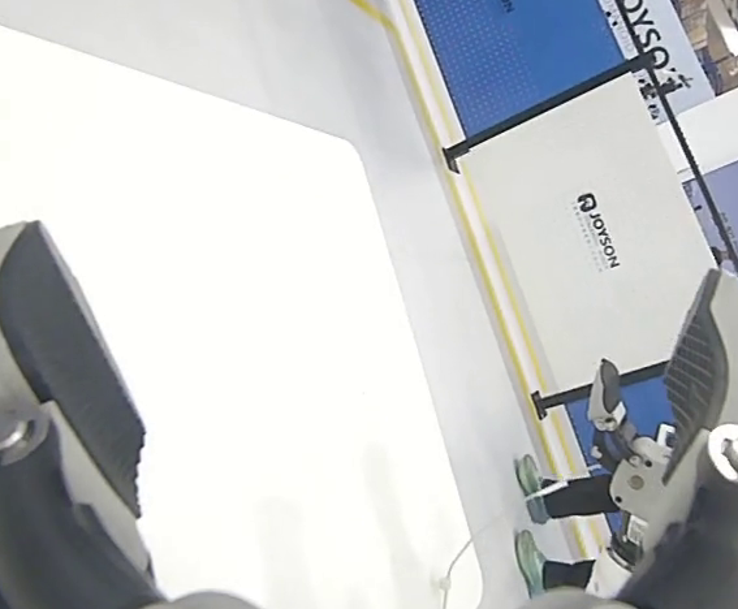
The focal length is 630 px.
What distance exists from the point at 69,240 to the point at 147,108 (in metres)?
0.150

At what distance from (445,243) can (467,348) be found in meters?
0.538

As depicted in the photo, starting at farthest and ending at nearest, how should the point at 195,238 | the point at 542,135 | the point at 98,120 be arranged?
the point at 542,135 → the point at 195,238 → the point at 98,120

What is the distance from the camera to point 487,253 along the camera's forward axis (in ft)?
11.091

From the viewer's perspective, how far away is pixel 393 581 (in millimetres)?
616

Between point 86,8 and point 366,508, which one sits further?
point 86,8

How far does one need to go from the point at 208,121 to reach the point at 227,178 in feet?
0.185

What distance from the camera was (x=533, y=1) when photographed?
3.138m

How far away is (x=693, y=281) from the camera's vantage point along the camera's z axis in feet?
9.488

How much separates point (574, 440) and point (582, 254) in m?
0.958

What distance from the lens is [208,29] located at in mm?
1901

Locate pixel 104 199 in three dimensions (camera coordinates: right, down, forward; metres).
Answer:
(-0.186, -0.074, 0.440)

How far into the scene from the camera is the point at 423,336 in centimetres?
252.6

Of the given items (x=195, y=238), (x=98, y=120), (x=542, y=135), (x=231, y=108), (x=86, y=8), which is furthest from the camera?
(x=542, y=135)

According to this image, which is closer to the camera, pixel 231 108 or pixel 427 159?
pixel 231 108

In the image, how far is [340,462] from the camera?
0.594m

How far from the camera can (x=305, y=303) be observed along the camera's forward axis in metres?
0.618

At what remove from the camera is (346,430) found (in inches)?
24.30

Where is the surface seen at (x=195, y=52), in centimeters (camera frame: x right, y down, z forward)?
(-51.7, -74.8, 181.0)

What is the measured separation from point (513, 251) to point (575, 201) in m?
0.429

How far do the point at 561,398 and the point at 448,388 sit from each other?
35.67 inches

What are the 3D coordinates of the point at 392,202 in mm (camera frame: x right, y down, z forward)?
(103, -444, 2684)

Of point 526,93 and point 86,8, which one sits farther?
point 526,93
